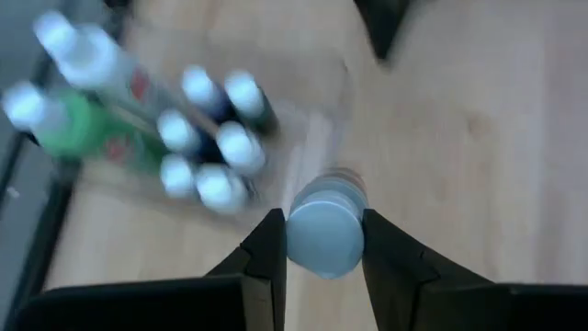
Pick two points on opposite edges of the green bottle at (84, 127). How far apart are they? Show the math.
Real span: about 4.4 cm
Endpoints: (78, 157), (90, 101)
Span in pixels = sqrt((90 - 78)^2 + (157 - 101)^2) = 57 px
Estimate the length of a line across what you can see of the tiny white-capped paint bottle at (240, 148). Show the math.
Real span: about 3.2 cm
Endpoints: (226, 162), (254, 135)
Span in pixels = sqrt((254 - 226)^2 + (162 - 135)^2) = 39 px
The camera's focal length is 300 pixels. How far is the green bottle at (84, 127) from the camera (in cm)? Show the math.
Depth = focal length * real span / span in pixels = 300 * 4.4 / 57 = 23.2 cm
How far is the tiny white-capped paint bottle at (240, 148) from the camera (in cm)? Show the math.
Depth = focal length * real span / span in pixels = 300 * 3.2 / 39 = 24.6 cm
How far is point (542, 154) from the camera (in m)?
0.307
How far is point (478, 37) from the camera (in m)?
0.335
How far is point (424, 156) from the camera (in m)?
0.321
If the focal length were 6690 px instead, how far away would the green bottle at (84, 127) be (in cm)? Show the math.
Depth = focal length * real span / span in pixels = 6690 * 4.4 / 57 = 516.4 cm
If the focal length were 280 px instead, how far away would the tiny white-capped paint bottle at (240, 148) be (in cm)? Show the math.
Depth = focal length * real span / span in pixels = 280 * 3.2 / 39 = 23.0 cm
